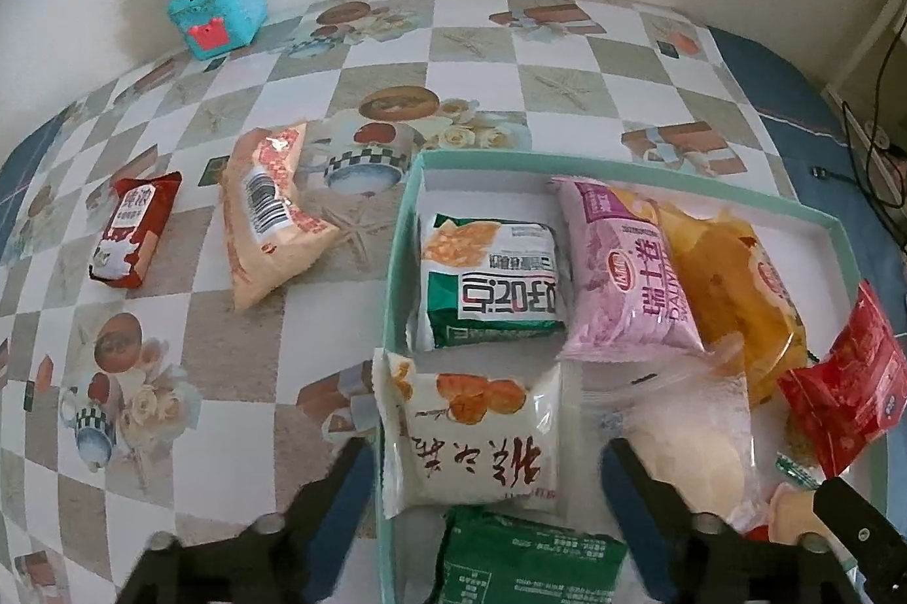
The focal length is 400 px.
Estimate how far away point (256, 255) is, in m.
0.16
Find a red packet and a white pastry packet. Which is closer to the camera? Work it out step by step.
Red packet: at (154, 205), depth ~ 18.0 cm
White pastry packet: at (462, 438), depth ~ 14.1 cm
Compare the depths: 14.1 < 18.0
Answer: white pastry packet
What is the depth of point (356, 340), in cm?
18.2
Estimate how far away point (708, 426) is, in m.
0.14
